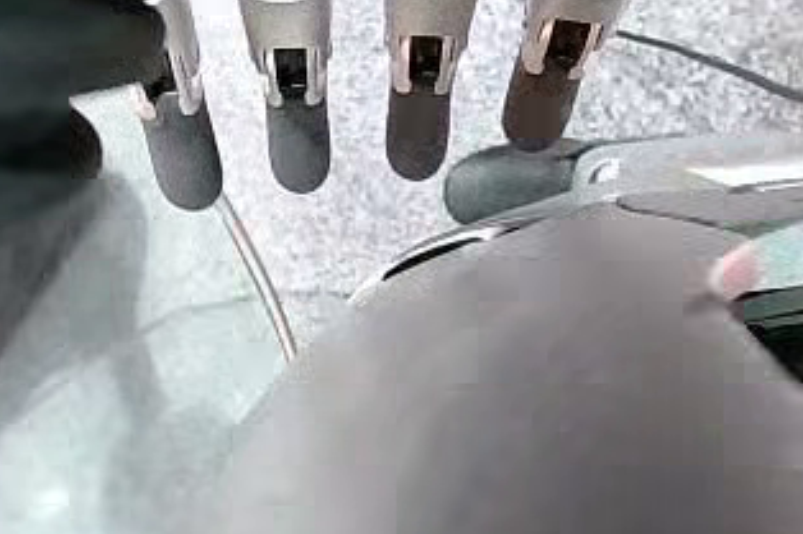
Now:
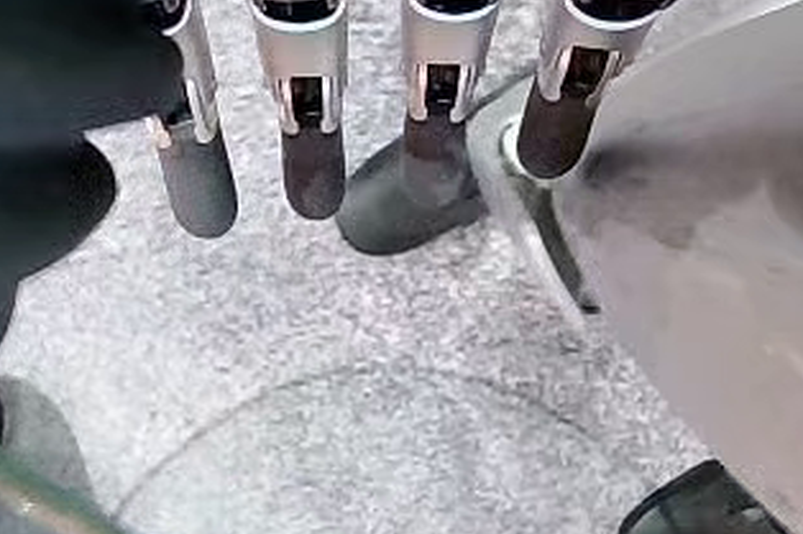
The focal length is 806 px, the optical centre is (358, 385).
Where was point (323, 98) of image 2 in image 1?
on the gripper
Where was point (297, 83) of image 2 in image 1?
on the gripper
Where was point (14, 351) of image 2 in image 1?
hidden
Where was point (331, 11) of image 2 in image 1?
on the gripper
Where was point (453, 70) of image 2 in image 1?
on the gripper
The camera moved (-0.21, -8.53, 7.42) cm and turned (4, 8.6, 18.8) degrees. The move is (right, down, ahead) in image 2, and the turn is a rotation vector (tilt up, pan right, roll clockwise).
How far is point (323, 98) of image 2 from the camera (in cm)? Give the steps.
Match in image 1: it moves with the camera, so can't triangulate
Depth by eye ≈ 13.8 cm
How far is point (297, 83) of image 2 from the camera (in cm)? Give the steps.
Match in image 1: it moves with the camera, so can't triangulate
Depth by eye ≈ 13.3 cm
